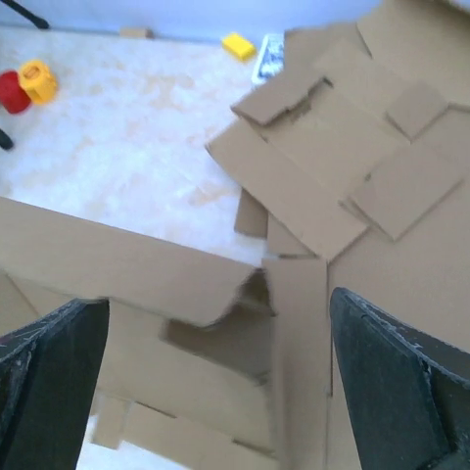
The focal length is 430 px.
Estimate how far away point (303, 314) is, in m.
0.363
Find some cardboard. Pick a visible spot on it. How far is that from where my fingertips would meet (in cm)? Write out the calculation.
Where the fingertips would meet: pixel (218, 296), depth ≈ 14.9 cm
Cardboard: pixel (412, 180), depth ≈ 40.3 cm
Ahead = object depth − fingertip depth = 40.3 − 14.9 = 25.4 cm
Right of the fingertips ≈ 17.8 cm
Down from the fingertips ≈ -7.5 cm
Straight-line distance = √(ahead² + right² + down²) = √(25.4² + 17.8² + (-7.5)²) = 31.9 cm
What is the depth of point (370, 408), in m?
0.107
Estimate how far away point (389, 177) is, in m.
0.406
